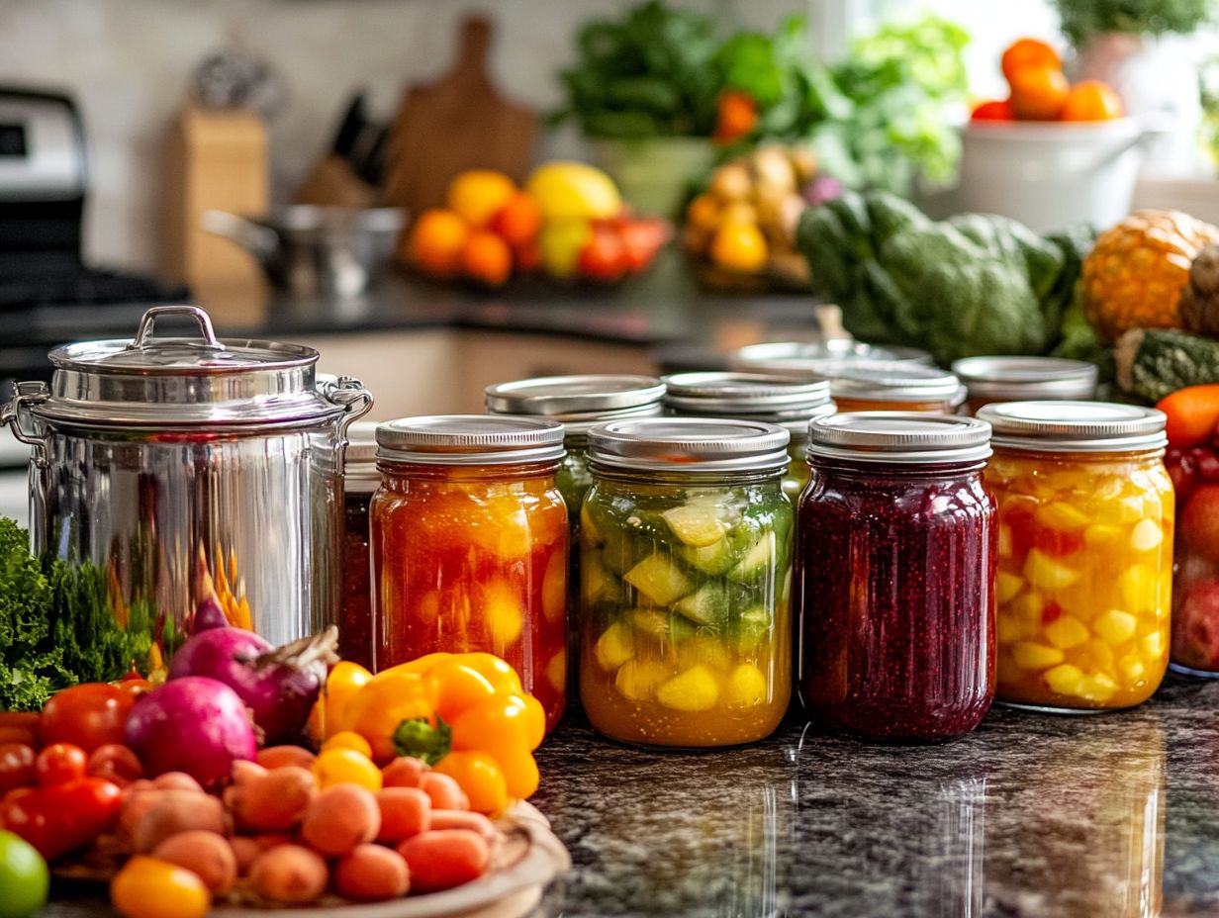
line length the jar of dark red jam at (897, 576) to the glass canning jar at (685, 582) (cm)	9.0
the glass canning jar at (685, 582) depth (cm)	104.7
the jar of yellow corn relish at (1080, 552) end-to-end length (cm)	13.4
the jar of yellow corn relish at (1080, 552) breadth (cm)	7.4
